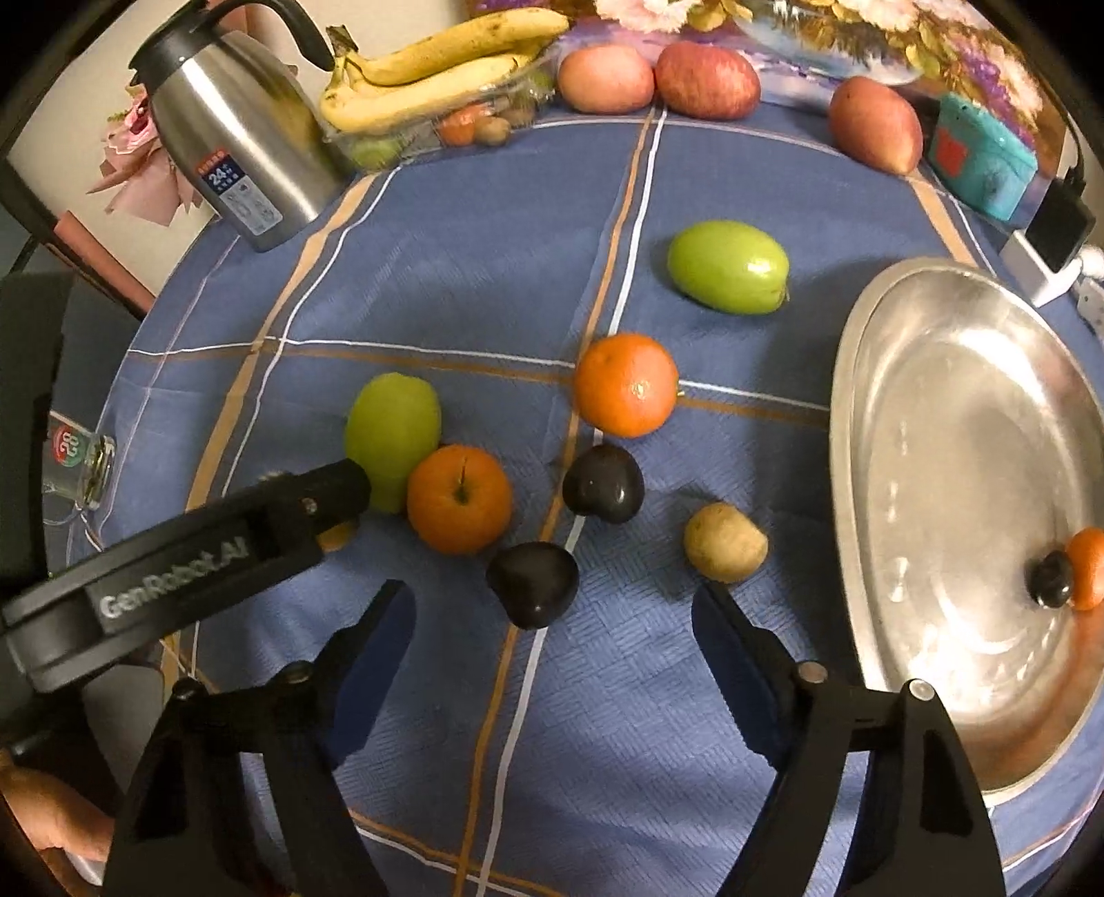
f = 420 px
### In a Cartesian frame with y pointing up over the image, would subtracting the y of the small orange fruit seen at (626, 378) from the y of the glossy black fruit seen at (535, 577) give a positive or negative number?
Negative.

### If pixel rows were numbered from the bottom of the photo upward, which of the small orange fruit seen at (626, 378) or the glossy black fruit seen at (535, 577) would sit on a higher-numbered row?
The small orange fruit.

